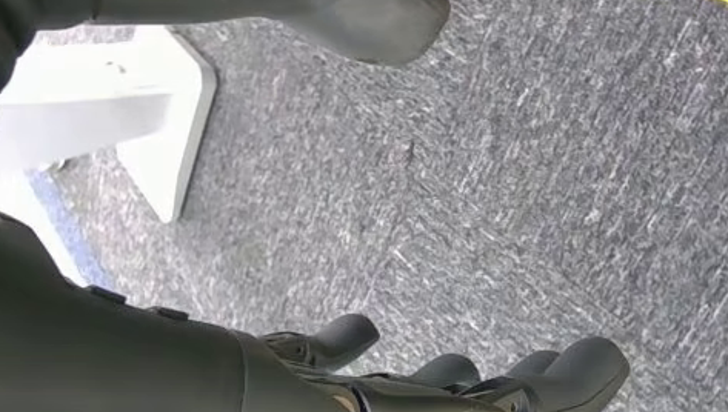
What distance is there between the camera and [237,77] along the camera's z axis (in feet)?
4.300

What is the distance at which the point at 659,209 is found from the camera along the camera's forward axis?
28.14 inches

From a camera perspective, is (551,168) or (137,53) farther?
(137,53)

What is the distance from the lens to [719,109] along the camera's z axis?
655mm

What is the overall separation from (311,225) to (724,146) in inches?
28.00

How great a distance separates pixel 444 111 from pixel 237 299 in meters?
0.656

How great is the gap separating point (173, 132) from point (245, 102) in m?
0.208

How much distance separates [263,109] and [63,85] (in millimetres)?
384

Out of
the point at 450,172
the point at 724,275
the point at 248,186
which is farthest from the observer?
the point at 248,186

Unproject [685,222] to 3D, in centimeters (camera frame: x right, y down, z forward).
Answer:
(35.5, 1.8, 69.4)

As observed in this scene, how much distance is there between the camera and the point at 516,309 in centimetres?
87.5

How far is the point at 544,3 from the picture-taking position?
0.802m

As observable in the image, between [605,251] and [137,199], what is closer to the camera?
[605,251]

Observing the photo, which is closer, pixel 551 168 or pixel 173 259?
pixel 551 168

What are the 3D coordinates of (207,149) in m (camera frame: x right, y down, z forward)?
(-0.317, -0.116, 1.412)

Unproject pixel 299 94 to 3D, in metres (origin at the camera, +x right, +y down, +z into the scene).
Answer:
(-0.109, -0.195, 1.178)

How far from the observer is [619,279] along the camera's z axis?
0.759 metres

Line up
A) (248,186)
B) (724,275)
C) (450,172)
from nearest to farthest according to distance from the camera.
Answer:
(724,275)
(450,172)
(248,186)

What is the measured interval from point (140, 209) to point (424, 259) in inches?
35.78

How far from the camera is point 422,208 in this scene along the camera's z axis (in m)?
0.986

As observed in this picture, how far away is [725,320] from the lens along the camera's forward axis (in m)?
0.672

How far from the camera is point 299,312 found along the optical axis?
4.037ft

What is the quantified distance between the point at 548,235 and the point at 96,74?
982mm
